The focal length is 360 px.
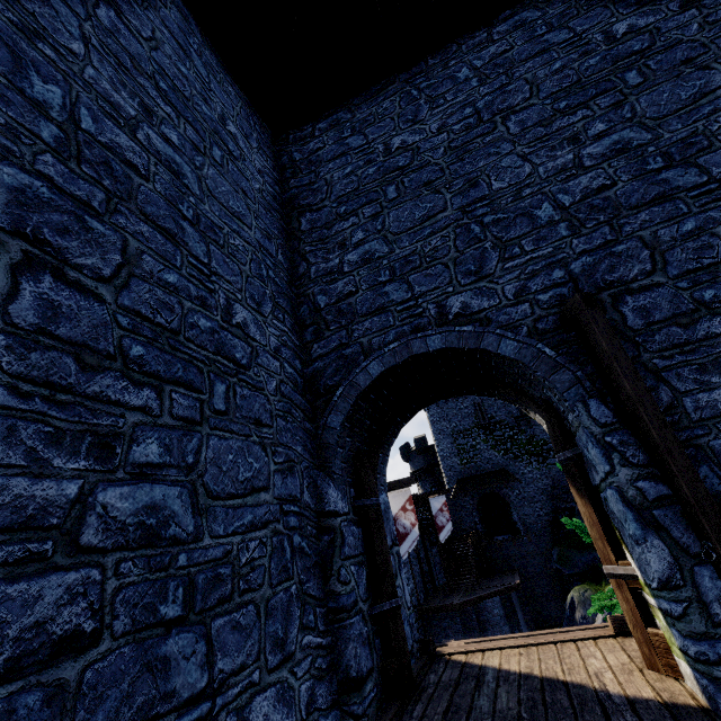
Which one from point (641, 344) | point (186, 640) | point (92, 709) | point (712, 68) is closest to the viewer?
point (92, 709)

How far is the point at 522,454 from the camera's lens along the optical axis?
32.8 m

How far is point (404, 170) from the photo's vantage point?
5.92 m

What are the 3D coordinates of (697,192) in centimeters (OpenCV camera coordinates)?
(381, -190, 407)

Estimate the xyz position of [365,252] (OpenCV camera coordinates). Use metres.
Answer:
(0.08, -1.68, 5.62)

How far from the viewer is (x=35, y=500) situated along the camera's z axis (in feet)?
5.84

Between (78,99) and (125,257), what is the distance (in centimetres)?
136

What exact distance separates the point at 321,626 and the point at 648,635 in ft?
10.2

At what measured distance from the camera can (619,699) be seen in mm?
3102

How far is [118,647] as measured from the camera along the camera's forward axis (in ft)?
6.26

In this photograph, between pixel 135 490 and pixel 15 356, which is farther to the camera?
pixel 135 490

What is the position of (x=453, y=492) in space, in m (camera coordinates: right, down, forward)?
(8.52, 12.14, 33.06)

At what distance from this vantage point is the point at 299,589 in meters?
3.47

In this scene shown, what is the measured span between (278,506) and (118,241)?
2723 mm

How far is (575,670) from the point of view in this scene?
149 inches

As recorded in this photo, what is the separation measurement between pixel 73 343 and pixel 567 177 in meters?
5.65

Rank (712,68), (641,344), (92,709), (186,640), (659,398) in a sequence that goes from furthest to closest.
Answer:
(712,68)
(641,344)
(659,398)
(186,640)
(92,709)

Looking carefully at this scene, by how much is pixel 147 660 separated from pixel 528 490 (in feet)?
115

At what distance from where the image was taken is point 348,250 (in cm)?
579

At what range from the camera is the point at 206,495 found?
110 inches

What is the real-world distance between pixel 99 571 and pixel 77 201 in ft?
7.99

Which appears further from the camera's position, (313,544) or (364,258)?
(364,258)

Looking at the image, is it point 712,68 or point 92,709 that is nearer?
point 92,709
